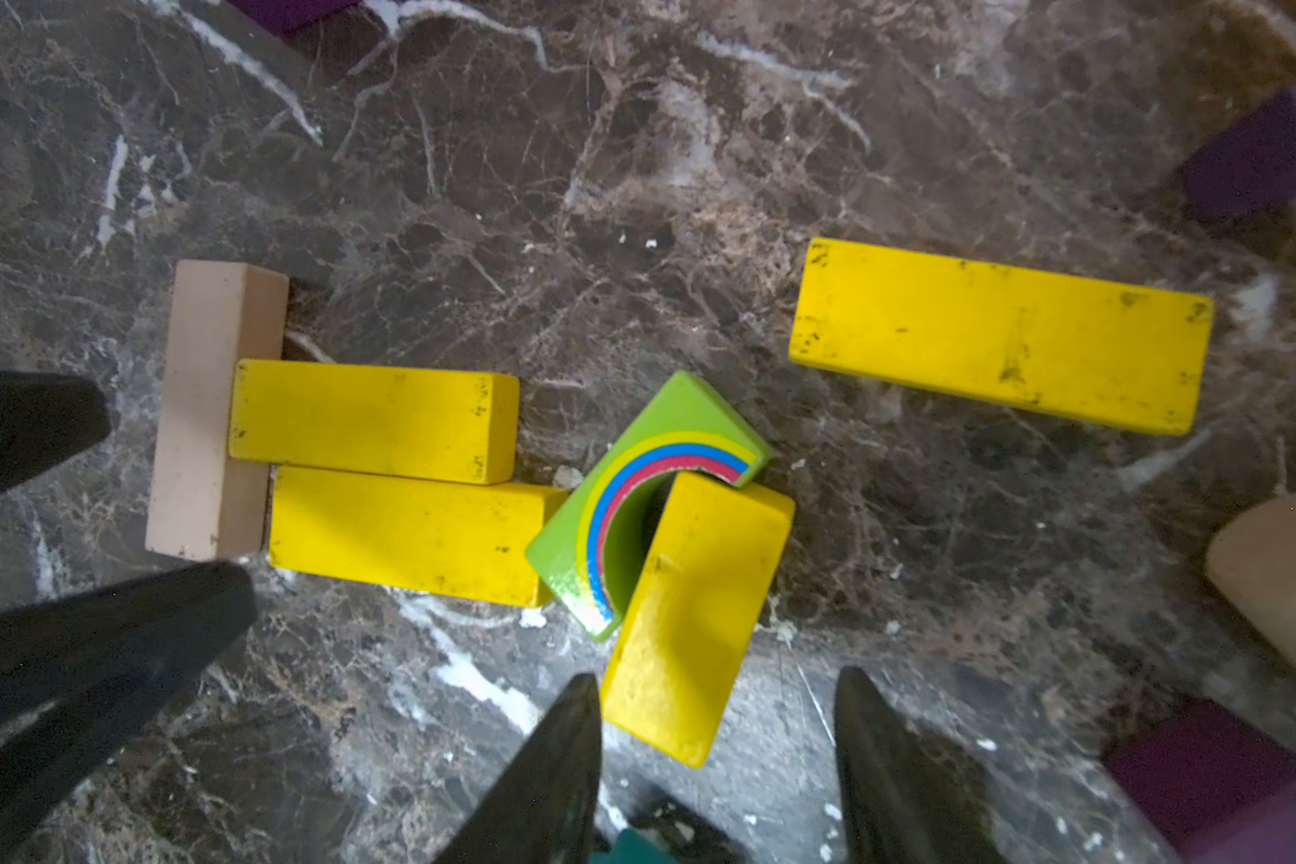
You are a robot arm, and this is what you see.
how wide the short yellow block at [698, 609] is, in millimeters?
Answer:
About 29 mm, judging by the image.
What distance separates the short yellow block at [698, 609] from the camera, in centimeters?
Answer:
I'd estimate 11.8 cm.
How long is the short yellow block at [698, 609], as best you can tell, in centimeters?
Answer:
Roughly 6.0 cm.
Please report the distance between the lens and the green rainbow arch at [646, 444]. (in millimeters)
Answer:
About 121 mm from the camera.
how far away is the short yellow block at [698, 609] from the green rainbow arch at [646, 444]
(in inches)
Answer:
Looks like 1.5 in.
